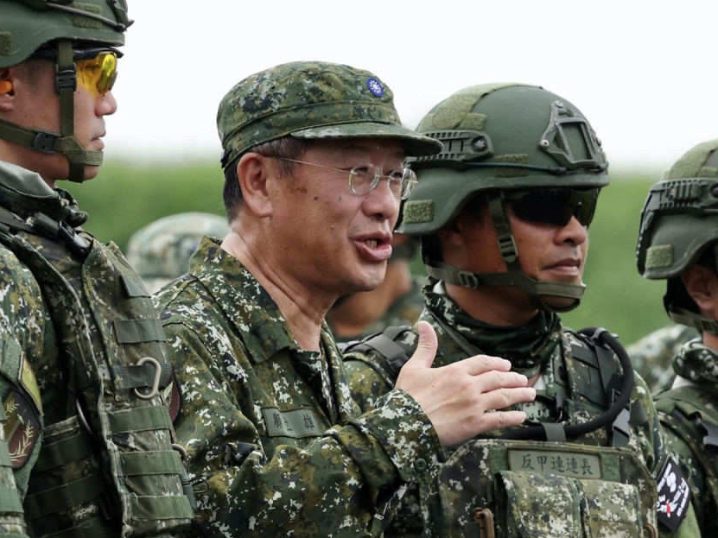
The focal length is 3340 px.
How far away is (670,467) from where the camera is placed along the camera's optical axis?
42.5 feet

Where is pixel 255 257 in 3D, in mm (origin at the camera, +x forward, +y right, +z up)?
(11137, -346, 38)

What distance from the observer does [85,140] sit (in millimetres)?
9708

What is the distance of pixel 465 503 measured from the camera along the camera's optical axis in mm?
11832

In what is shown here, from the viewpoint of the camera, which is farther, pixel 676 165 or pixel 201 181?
pixel 201 181

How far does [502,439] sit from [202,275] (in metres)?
1.68

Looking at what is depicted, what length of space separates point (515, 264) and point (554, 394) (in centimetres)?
51

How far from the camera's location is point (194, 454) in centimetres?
971

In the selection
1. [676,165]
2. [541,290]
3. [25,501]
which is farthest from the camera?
[676,165]

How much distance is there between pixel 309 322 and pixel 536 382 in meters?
1.74

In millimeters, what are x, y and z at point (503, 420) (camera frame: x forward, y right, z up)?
(9804, 423, -446)

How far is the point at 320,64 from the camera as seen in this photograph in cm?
1118

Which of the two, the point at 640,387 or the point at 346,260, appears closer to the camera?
the point at 346,260

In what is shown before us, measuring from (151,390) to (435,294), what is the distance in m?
4.01

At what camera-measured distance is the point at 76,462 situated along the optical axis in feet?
28.9

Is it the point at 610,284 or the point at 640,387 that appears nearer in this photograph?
the point at 640,387

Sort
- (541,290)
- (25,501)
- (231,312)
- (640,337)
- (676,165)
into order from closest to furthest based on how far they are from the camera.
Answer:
(25,501) → (231,312) → (541,290) → (676,165) → (640,337)

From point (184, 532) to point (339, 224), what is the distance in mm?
1572

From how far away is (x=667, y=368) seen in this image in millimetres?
21648

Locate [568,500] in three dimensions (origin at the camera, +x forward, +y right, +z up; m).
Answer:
(11.78, 0.74, -0.82)

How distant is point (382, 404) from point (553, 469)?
2257 mm

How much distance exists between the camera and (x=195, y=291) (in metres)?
10.8

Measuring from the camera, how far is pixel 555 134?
12.9 meters
